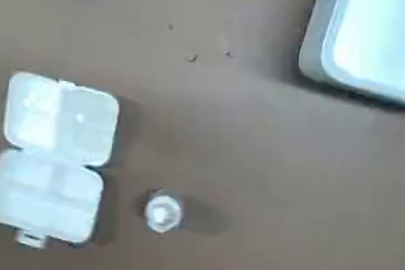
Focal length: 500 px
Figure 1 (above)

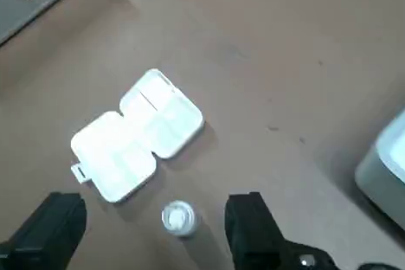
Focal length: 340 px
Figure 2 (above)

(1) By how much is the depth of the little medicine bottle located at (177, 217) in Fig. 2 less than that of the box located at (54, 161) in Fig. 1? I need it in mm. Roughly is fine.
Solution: 163 millimeters
